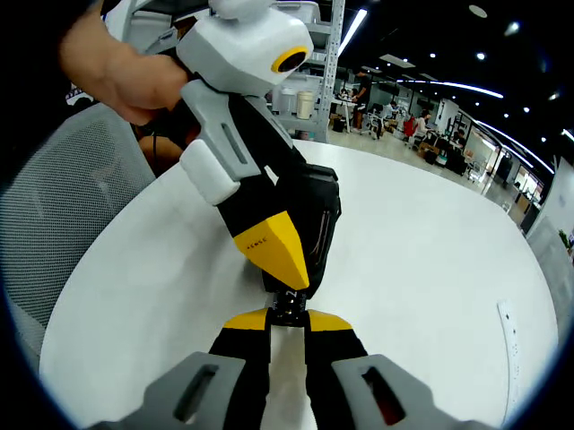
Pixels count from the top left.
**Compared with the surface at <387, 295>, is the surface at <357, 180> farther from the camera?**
Yep

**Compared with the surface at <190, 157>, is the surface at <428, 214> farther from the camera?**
Yep

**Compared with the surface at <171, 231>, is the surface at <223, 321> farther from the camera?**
Nope

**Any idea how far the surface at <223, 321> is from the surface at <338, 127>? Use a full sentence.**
Between the surface at <223, 321> and the surface at <338, 127>, the distance is 4277 mm.

